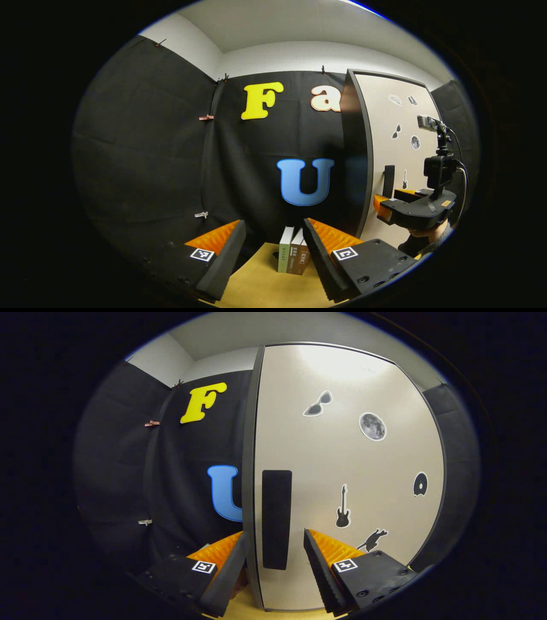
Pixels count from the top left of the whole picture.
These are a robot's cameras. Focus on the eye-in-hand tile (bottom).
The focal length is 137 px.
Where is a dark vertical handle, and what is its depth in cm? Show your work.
Position in the image: (276, 519)
Edges: (261, 520), (290, 520)
Apparent span = 290 - 261 = 29 px
Physical span ≈ 3.3 cm
Distance from the camera = focal length · physical span / apparent span = 137 · 3.3 / 29 = 15.6 cm
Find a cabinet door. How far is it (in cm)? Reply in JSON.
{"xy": [350, 483], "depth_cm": 14.7}
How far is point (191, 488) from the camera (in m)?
0.624
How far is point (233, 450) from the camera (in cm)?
63.0
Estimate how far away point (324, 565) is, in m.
0.066
